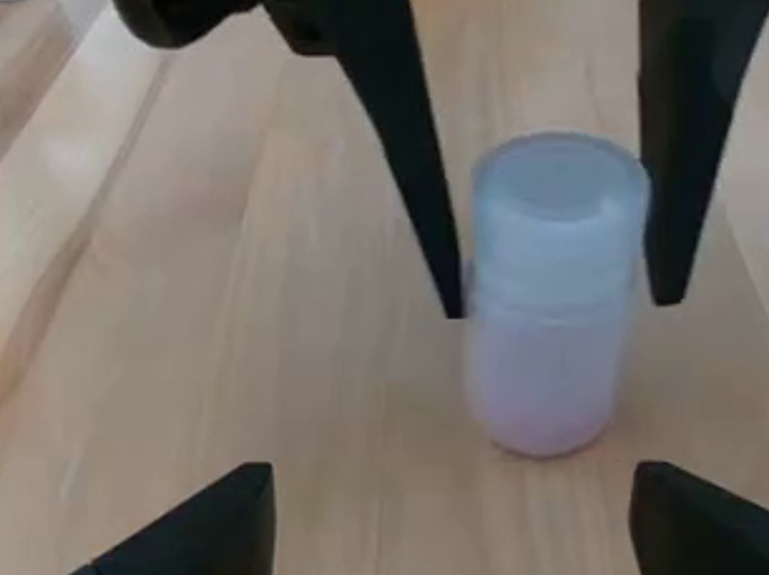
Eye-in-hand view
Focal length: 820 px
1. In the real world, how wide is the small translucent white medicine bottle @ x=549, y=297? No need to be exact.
3 centimeters
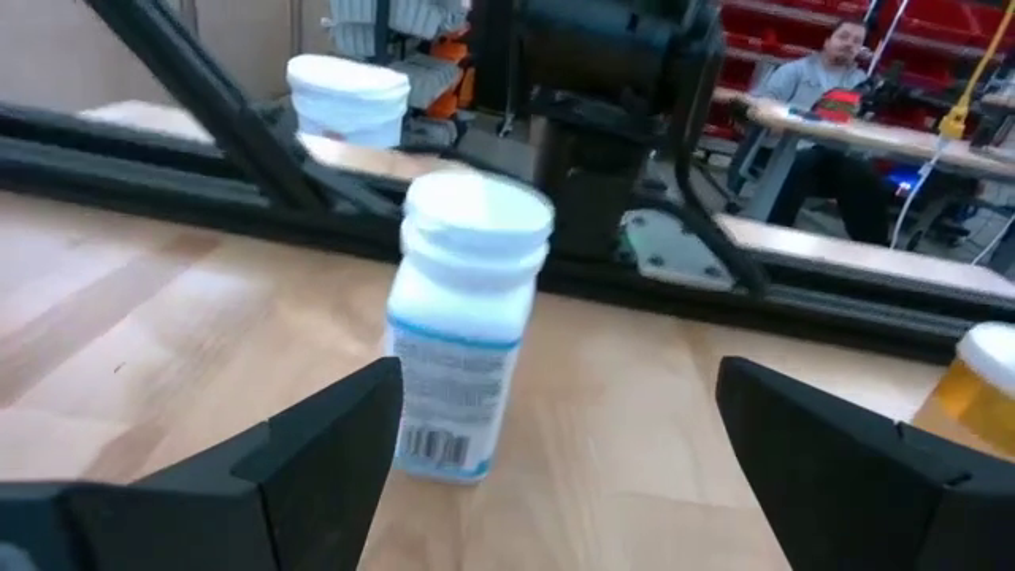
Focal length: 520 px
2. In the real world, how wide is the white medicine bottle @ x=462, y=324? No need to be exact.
3 centimeters
